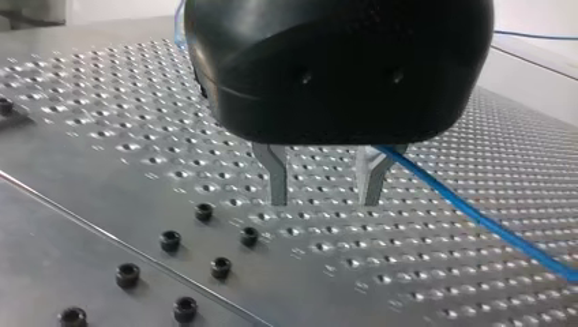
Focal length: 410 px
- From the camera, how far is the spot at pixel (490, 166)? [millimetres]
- Roughly 444 millimetres.
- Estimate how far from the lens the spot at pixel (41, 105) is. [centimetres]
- I'd say 27.5 centimetres.
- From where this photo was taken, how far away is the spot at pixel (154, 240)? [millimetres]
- 208 millimetres.
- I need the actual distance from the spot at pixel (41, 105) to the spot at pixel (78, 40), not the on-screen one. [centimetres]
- It comes to 13.9 centimetres.
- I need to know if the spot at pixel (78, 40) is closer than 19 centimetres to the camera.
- No
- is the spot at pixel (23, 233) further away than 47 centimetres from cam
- No
